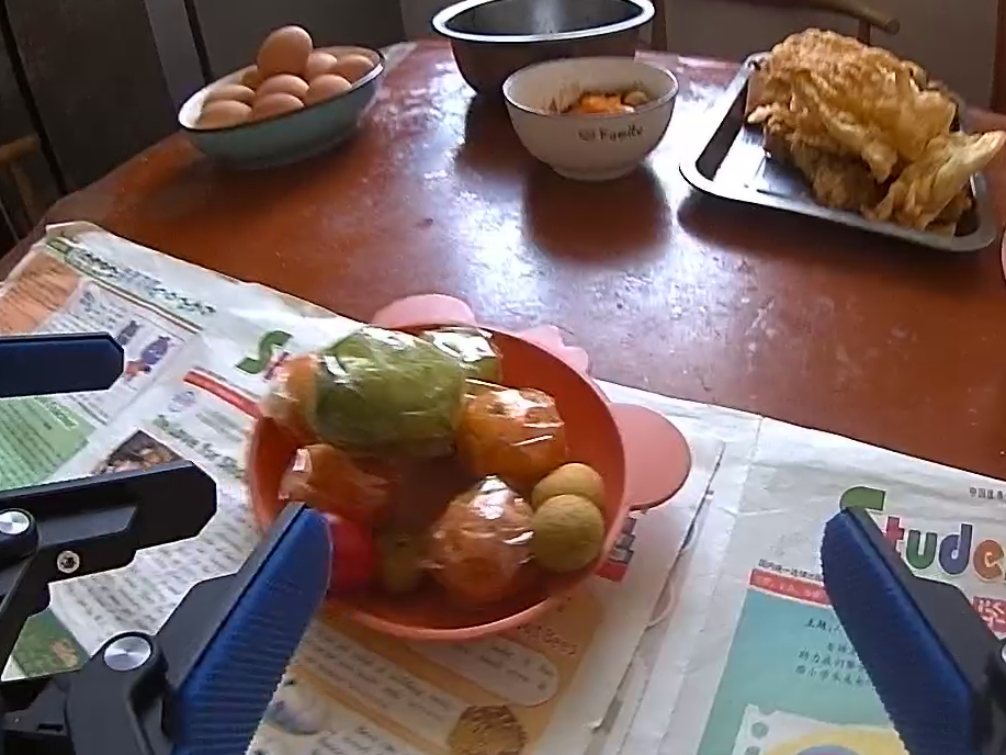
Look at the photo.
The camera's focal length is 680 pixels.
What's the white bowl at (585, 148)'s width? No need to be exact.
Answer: 99 millimetres
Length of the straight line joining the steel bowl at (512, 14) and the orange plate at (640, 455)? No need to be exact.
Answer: 506 millimetres
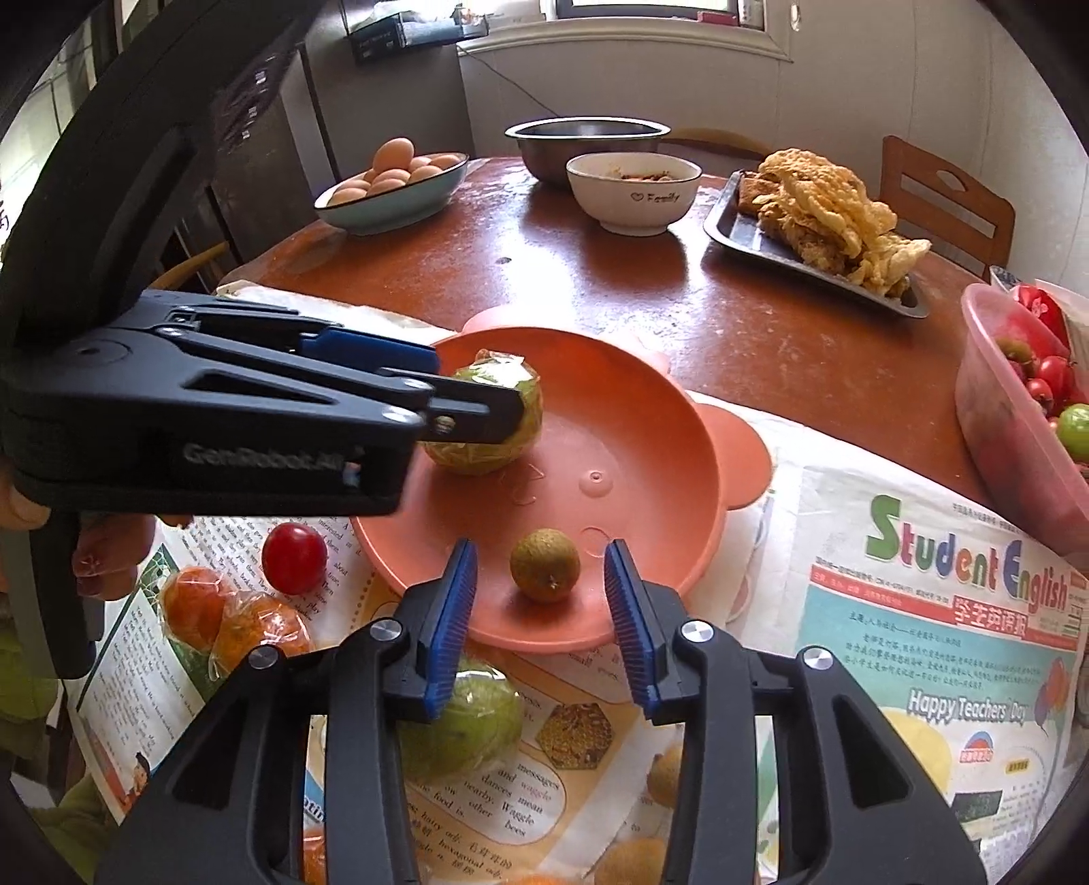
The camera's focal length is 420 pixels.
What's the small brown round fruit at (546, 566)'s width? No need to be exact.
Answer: 23 millimetres
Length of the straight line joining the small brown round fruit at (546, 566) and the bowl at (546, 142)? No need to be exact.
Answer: 402 millimetres
